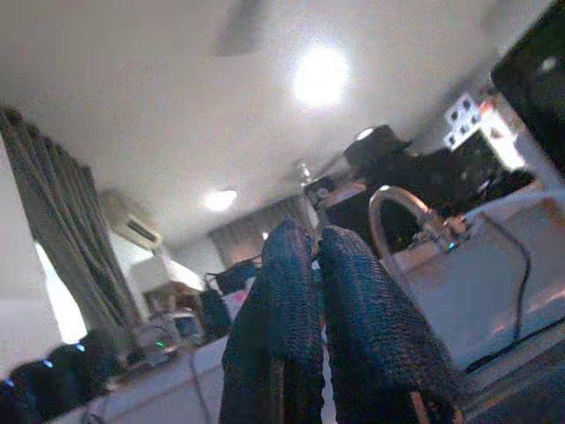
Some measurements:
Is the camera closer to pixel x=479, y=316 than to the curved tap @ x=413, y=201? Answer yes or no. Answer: no
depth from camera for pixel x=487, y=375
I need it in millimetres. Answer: Roughly 553 mm.
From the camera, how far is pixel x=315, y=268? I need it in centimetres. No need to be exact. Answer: Pixel x=315, y=268 sits about 8 cm away.
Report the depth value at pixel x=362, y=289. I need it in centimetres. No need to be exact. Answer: I'd estimate 7 cm.
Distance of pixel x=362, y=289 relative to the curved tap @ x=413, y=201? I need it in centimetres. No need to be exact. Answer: Roughly 41 cm in a straight line.
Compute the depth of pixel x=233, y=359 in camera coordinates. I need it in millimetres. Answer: Pixel x=233, y=359 sits about 62 mm away.
